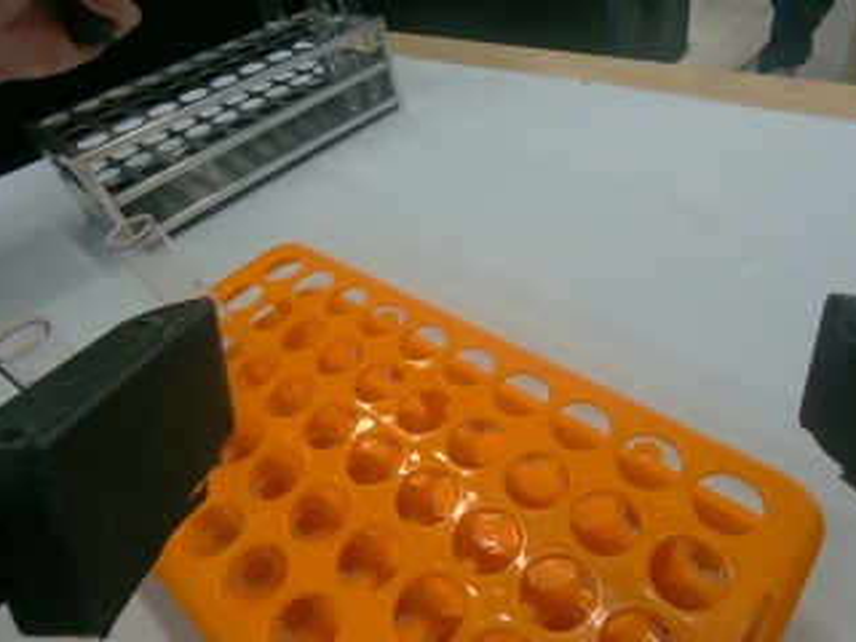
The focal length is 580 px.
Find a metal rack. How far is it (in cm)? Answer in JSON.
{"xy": [172, 140], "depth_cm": 37.9}
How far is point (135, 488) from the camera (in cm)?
6.7
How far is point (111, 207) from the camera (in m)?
0.361
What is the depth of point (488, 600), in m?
0.143
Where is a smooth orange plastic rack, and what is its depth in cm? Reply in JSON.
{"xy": [456, 501], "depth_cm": 16.5}
